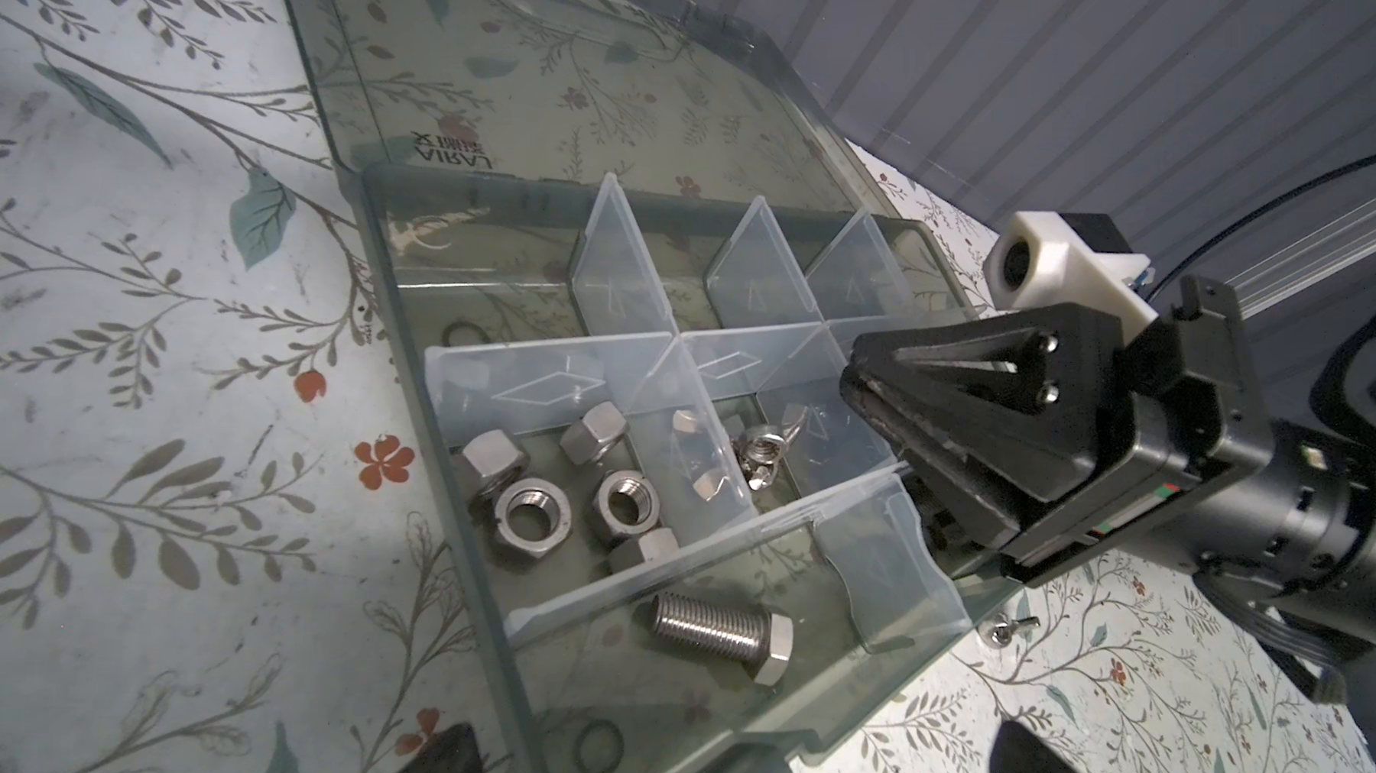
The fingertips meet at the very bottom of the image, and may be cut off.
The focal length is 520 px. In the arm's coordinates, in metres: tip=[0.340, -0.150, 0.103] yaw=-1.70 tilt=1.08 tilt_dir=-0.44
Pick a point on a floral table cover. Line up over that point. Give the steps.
Floral table cover: pixel (237, 647)
Spot straight below the gripper: (596, 761)
Offset right in the image ≈ -0.096 m
Offset up in the image ≈ 0.024 m
Image right, in the arm's axes = (cos(yaw), sin(yaw)) = (cos(-1.70), sin(-1.70)) = (-0.129, -0.992)
Image up, in the arm's axes = (-sin(yaw), cos(yaw)) = (0.992, -0.129)
Move = offset right · image right + offset up · image up = -0.096 · (-0.129, -0.992) + 0.024 · (0.992, -0.129) = (0.036, 0.092) m
Goal = tip + move = (0.340, -0.150) + (0.036, 0.092) = (0.376, -0.058) m
Distance to move = √(0.036² + 0.092²) = 0.099 m
Already lined up (within 0.02 m)? 0.099 ≥ 0.02, so no
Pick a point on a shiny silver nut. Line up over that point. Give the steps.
Shiny silver nut: pixel (593, 434)
Spot straight below the gripper: (596, 761)
Offset right in the image ≈ -0.021 m
Offset up in the image ≈ 0.091 m
Image right, in the arm's axes = (cos(yaw), sin(yaw)) = (cos(-1.70), sin(-1.70)) = (-0.129, -0.992)
Image up, in the arm's axes = (-sin(yaw), cos(yaw)) = (0.992, -0.129)
Move = offset right · image right + offset up · image up = -0.021 · (-0.129, -0.992) + 0.091 · (0.992, -0.129) = (0.093, 0.009) m
Goal = tip + move = (0.340, -0.150) + (0.093, 0.009) = (0.433, -0.141) m
Distance to move = √(0.093² + 0.009²) = 0.093 m
Already lined up (within 0.02 m)? 0.093 ≥ 0.02, so no
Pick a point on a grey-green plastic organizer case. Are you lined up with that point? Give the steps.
Grey-green plastic organizer case: pixel (563, 297)
Spot straight below the gripper: (596, 761)
Offset right in the image ≈ -0.037 m
Offset up in the image ≈ 0.163 m
Image right, in the arm's axes = (cos(yaw), sin(yaw)) = (cos(-1.70), sin(-1.70)) = (-0.129, -0.992)
Image up, in the arm's axes = (-sin(yaw), cos(yaw)) = (0.992, -0.129)
Move = offset right · image right + offset up · image up = -0.037 · (-0.129, -0.992) + 0.163 · (0.992, -0.129) = (0.166, 0.016) m
Goal = tip + move = (0.340, -0.150) + (0.166, 0.016) = (0.506, -0.134) m
Distance to move = √(0.166² + 0.016²) = 0.167 m
Lined up (within 0.02 m)? 0.167 ≥ 0.02, so no
